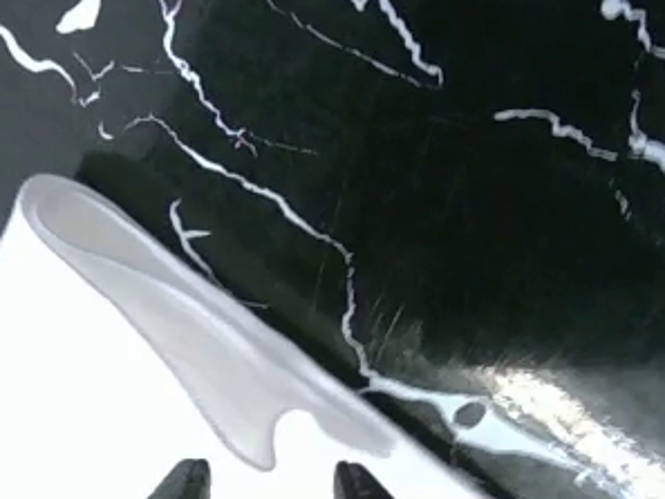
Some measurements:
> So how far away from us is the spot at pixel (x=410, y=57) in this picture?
14.8 cm
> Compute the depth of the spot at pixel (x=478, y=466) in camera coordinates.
17.0 cm
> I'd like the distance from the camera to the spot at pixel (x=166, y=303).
17.3 cm
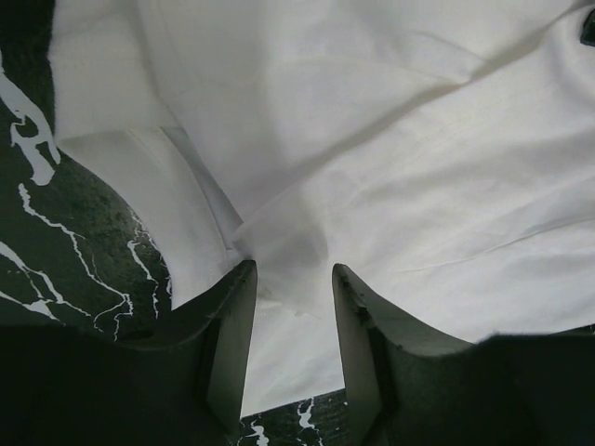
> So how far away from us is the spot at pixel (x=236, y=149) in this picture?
13.9 cm
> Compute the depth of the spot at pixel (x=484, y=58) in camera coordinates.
13.8 cm
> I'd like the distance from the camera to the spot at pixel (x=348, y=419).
26.8 cm
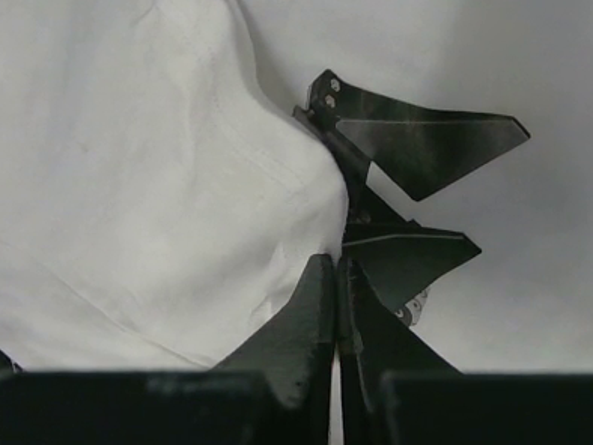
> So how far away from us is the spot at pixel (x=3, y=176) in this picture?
25.5 cm
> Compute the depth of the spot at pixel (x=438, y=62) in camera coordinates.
13.6 cm
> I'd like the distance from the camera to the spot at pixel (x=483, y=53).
12.9 cm
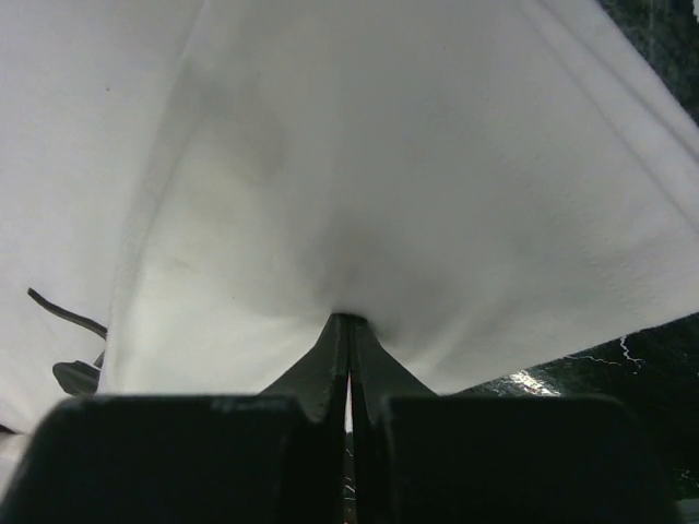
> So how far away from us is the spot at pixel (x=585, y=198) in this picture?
10.0 cm
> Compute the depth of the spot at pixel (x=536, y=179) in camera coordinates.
10.0 cm
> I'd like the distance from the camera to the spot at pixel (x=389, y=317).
13.7 cm
